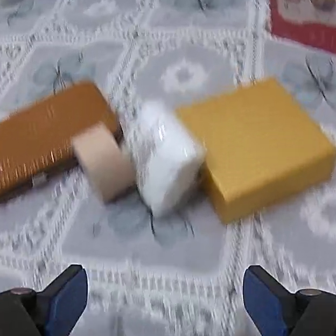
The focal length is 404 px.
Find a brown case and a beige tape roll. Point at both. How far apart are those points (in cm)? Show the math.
Brown case: at (33, 150), depth ≈ 30.1 cm
Beige tape roll: at (103, 165), depth ≈ 25.6 cm
Difference in the image plane ≈ 6.5 cm
Depth difference = 30.1 − 25.6 = 4.5 cm
Straight-line distance = √(difference in the image plane² + depth difference²) = √(6.5² + 4.5²) = 7.9 cm
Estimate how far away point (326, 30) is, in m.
0.33
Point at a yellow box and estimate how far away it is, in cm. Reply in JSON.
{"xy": [260, 150], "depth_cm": 25.1}
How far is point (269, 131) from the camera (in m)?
0.26
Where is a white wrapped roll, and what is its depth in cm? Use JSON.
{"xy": [165, 160], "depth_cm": 24.4}
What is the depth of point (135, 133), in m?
0.27
